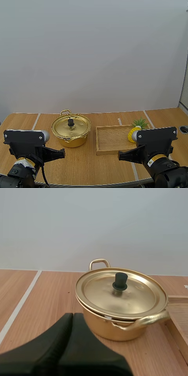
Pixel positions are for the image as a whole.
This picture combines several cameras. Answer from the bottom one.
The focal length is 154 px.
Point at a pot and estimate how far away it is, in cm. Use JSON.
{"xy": [119, 323], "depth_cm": 22.5}
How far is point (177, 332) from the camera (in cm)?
27.1
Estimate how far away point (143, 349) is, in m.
0.259
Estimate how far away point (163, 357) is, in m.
0.248
